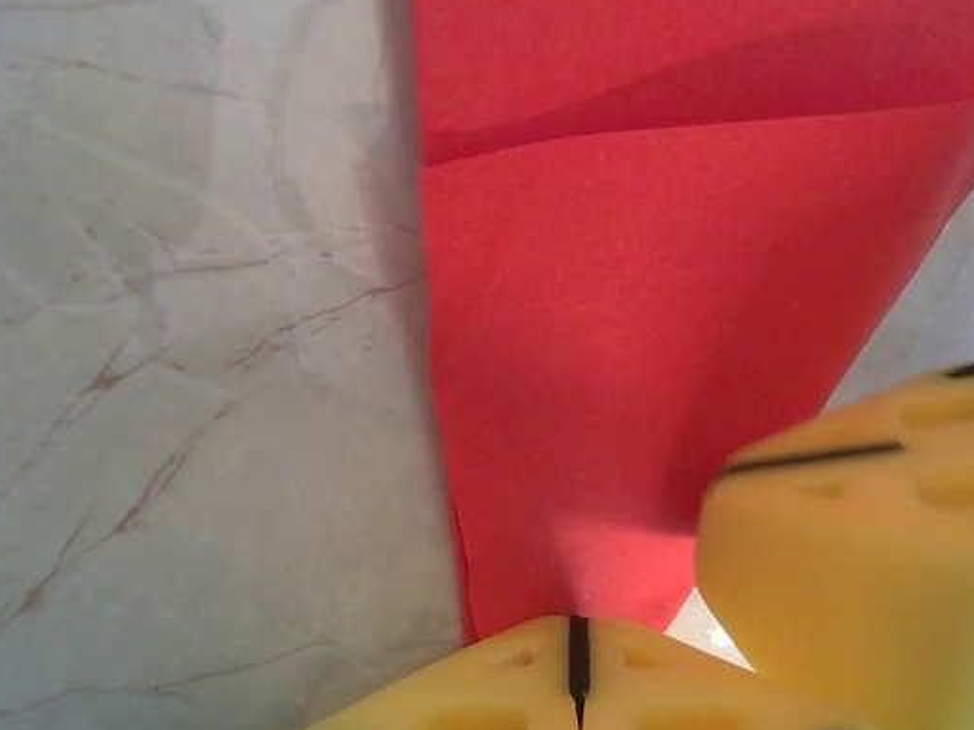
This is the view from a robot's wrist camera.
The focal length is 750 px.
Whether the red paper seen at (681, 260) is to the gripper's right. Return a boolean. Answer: true
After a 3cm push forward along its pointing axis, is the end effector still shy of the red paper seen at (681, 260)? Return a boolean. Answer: false
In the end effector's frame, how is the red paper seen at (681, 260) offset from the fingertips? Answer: right 1.1cm, then up 4.7cm, then forward 1.3cm
